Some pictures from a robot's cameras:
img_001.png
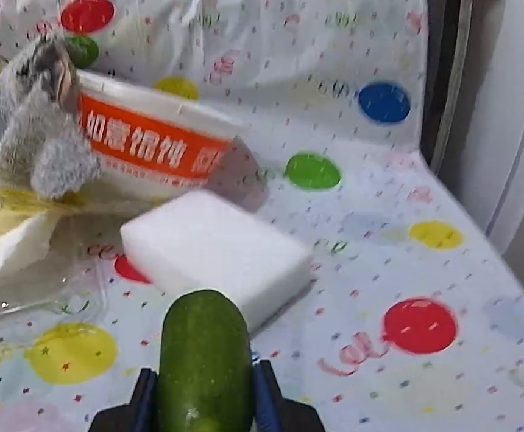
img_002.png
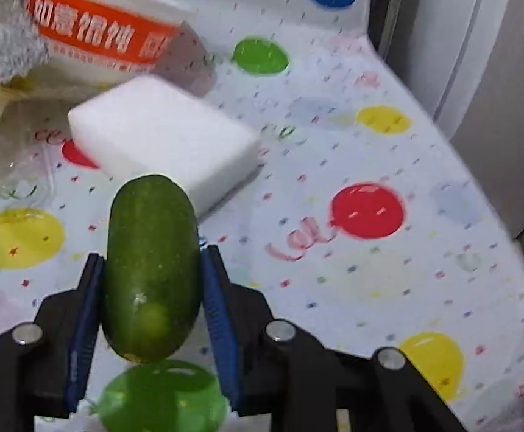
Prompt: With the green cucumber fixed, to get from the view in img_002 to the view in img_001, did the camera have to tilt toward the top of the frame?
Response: yes

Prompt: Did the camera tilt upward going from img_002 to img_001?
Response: yes

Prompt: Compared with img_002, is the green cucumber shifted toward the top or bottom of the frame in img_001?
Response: bottom

